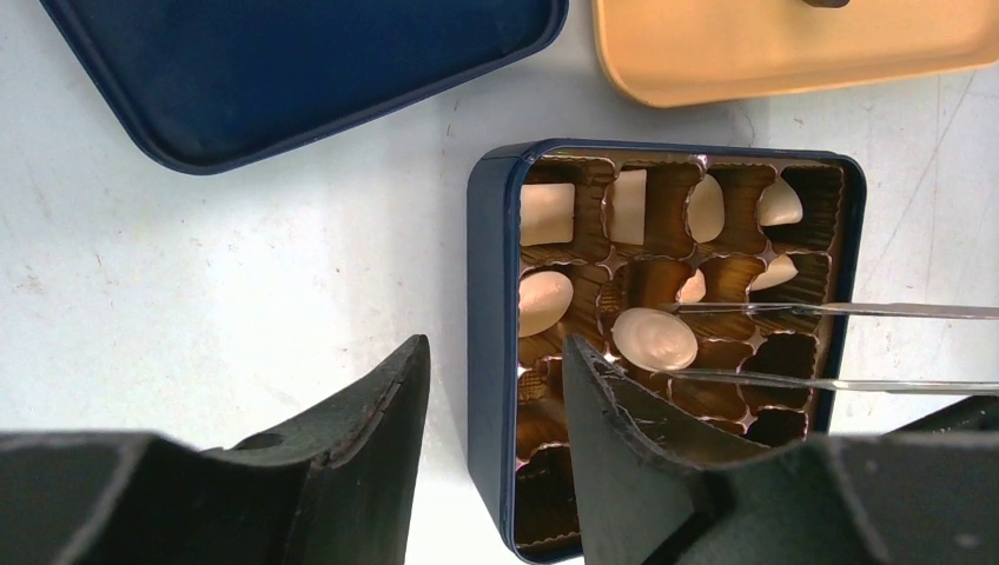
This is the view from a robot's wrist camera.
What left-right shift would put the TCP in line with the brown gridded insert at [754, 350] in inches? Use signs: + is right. 5.0
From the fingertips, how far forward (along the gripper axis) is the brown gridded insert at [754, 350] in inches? 2.0
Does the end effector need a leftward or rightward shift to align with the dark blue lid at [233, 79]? left
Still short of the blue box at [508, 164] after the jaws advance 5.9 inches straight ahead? no
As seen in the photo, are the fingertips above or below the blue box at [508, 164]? below
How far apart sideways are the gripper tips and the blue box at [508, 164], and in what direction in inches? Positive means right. 0.2
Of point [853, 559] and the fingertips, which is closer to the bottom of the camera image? point [853, 559]
